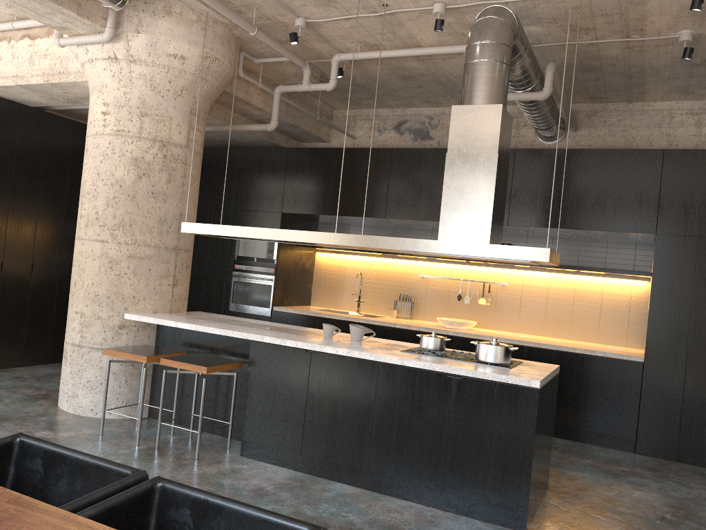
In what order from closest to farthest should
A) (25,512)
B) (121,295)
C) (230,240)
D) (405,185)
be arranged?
(25,512) → (121,295) → (405,185) → (230,240)

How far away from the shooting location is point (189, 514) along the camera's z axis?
202 cm

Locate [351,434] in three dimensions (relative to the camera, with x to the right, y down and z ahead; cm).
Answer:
(-1, 120, 433)

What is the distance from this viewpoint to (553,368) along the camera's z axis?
4.45 metres

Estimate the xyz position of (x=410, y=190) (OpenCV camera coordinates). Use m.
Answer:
(0.68, -0.87, 7.17)

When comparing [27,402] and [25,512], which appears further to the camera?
[27,402]

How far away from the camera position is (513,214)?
665 centimetres

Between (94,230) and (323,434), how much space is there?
279 cm

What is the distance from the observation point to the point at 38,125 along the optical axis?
7.13 m

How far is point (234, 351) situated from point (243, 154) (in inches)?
149

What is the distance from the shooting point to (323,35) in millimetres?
6040

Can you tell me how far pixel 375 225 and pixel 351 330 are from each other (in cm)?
373

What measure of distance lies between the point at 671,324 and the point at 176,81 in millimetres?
5208

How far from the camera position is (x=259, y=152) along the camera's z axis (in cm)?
811

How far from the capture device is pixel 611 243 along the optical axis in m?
7.15

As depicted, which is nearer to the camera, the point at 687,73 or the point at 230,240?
the point at 687,73

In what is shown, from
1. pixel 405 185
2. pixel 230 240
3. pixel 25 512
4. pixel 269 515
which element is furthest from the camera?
pixel 230 240

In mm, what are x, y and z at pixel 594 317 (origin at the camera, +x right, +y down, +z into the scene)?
(2840, 620, 7184)

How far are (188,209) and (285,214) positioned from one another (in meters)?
2.32

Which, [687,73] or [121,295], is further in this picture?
[687,73]

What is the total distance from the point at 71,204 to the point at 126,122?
2698 millimetres

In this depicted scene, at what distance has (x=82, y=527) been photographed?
1.64 metres

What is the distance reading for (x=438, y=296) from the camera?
26.3 ft
